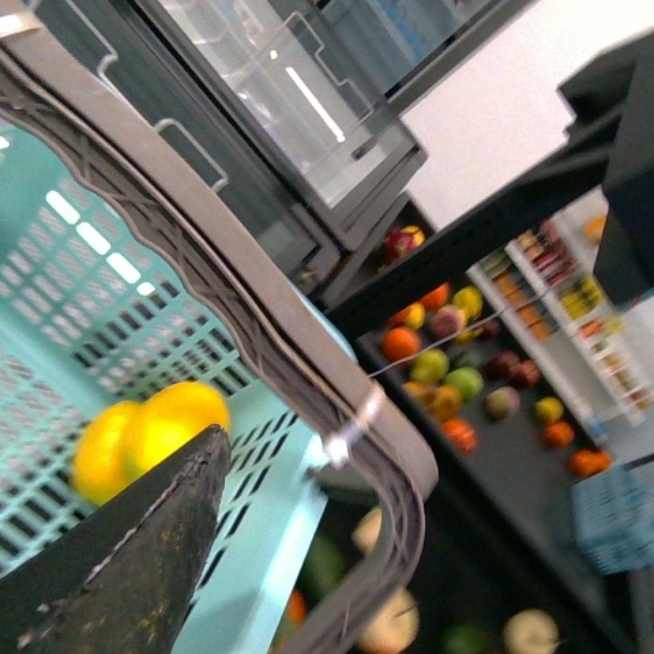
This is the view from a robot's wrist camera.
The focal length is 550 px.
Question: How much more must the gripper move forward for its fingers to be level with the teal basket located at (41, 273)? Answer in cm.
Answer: 28.0 centimeters

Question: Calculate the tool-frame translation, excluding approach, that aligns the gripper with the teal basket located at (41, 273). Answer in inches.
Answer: Left 10.3 inches and down 3.4 inches

